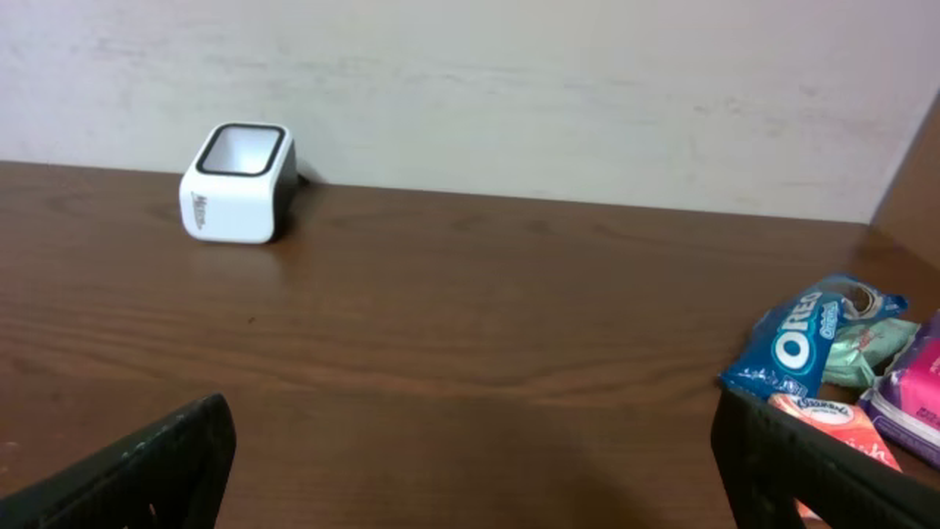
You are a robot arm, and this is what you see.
* **required lateral move for the blue Oreo packet at x=779, y=366:** Right.
* **the blue Oreo packet at x=779, y=366 approach depth from the gripper tips:** 8.0in.
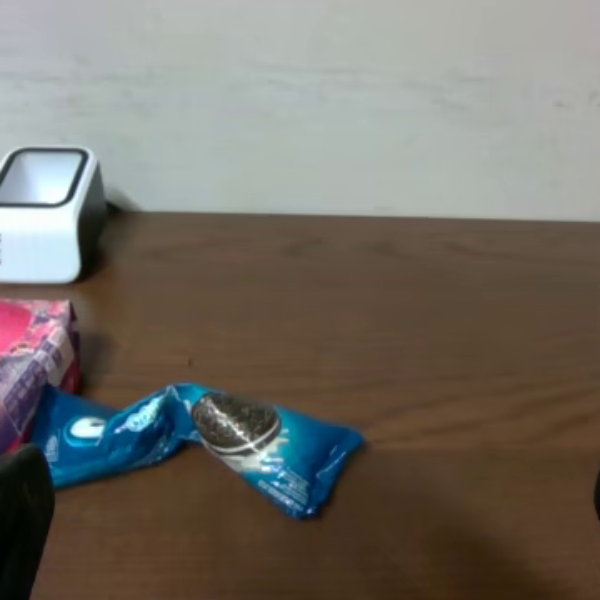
* **required lateral move for the blue cookie packet at x=285, y=450:** Left.
* **the blue cookie packet at x=285, y=450 approach depth from the gripper tips:** 5.6in.
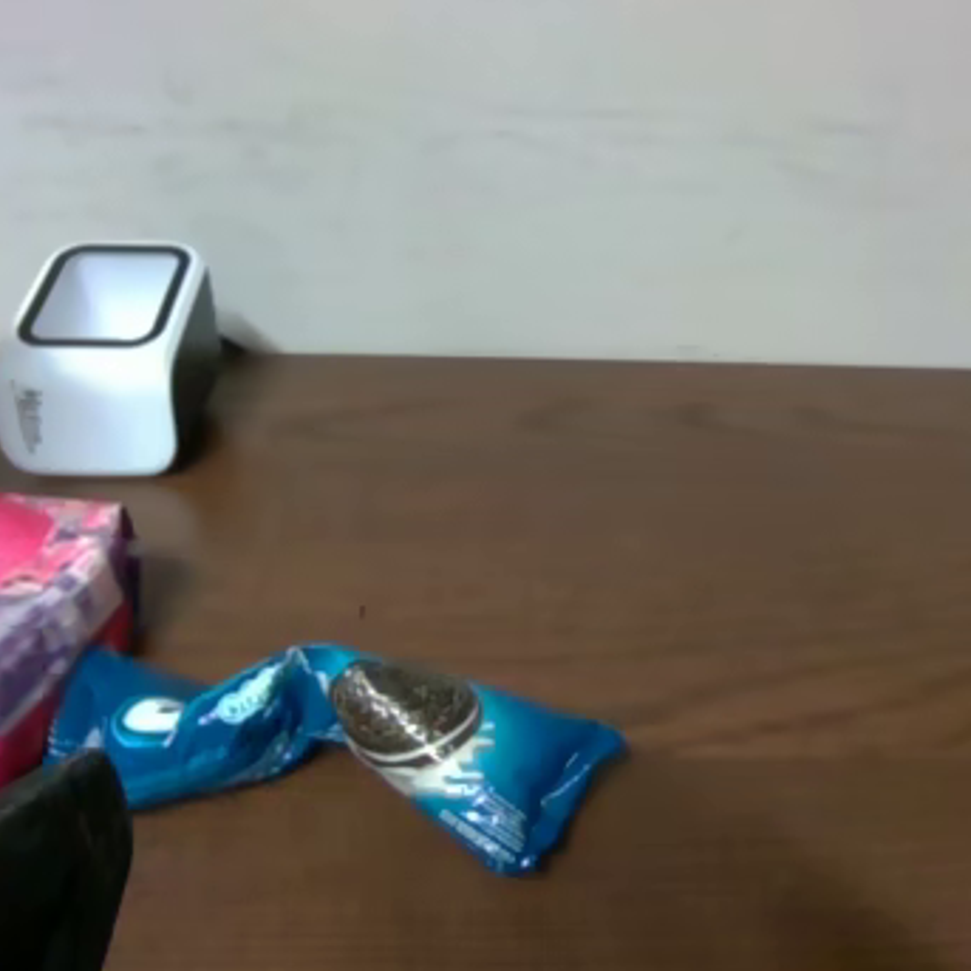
* **required lateral move for the blue cookie packet at x=488, y=757:** Left.
* **the blue cookie packet at x=488, y=757 approach depth from the gripper tips:** 5.5in.
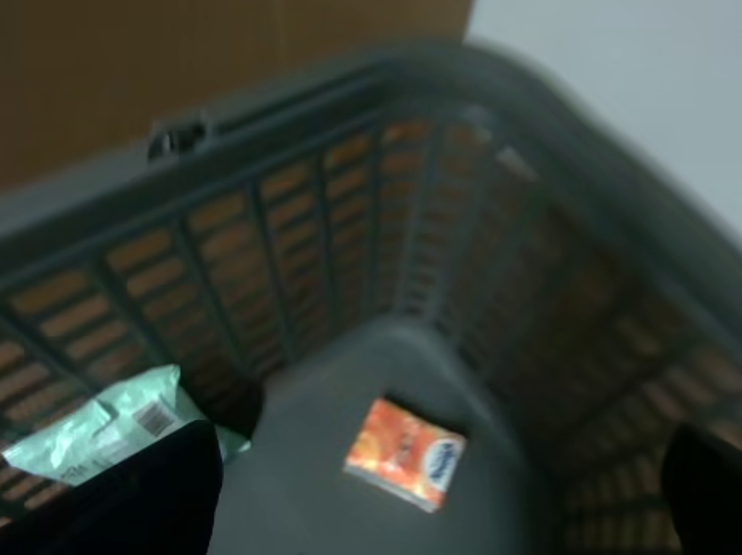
* **required lateral move for the printed barcode at x=155, y=419:** Left.
* **the orange snack packet at x=406, y=452 approach depth from the gripper tips:** 8.4in.
